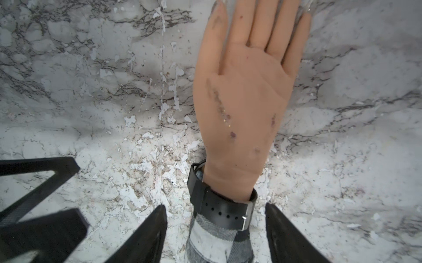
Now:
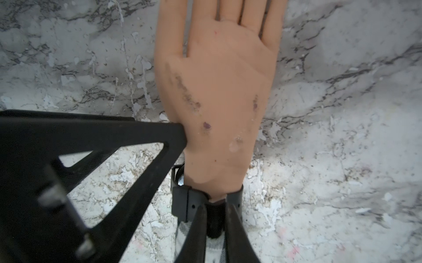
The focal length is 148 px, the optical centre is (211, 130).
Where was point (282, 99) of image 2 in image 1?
[295, 119]
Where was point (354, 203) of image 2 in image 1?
[346, 219]
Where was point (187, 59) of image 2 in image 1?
[223, 77]
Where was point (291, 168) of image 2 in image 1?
[295, 180]
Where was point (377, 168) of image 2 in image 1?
[370, 191]
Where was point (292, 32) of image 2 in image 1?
[311, 64]
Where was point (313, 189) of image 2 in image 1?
[312, 201]
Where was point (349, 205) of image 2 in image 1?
[342, 220]
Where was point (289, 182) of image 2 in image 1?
[292, 192]
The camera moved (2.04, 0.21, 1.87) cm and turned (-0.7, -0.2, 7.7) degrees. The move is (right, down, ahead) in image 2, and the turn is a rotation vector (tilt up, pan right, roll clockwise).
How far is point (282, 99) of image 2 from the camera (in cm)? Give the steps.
In image 1: (295, 119)
Lens distortion: small
Without the rotation = (295, 119) rotated by (0.7, 0.2, -7.7) degrees = (293, 106)
Disparity in x = 293 - 282 = 11 px
Pixels from centre = 293 - 211 = 82 px
Depth = (focal length × move right - pixels from centre × move ahead) / disparity = (148 × 2.04 - 82 × 1.87) / 11 = (301.92 - 153.34) / 11 = 148.58 / 11 = 13.5 cm
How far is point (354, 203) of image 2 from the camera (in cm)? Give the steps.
In image 1: (346, 219)
Lens distortion: small, but non-square pixels can throw off triangulation
Estimated depth ≈ 13.3 cm
